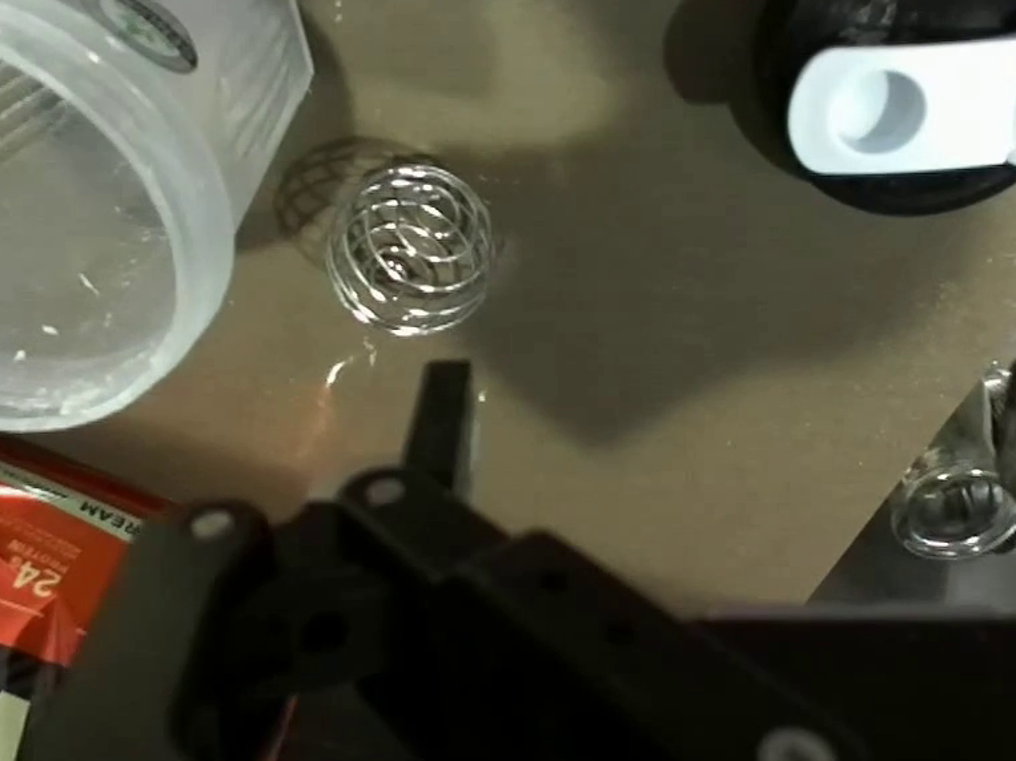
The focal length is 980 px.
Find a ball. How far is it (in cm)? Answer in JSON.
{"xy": [410, 249], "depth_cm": 33.2}
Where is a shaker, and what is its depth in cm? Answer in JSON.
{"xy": [228, 35], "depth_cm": 22.7}
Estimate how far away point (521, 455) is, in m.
0.382
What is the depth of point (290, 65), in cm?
27.7
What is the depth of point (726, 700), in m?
0.075
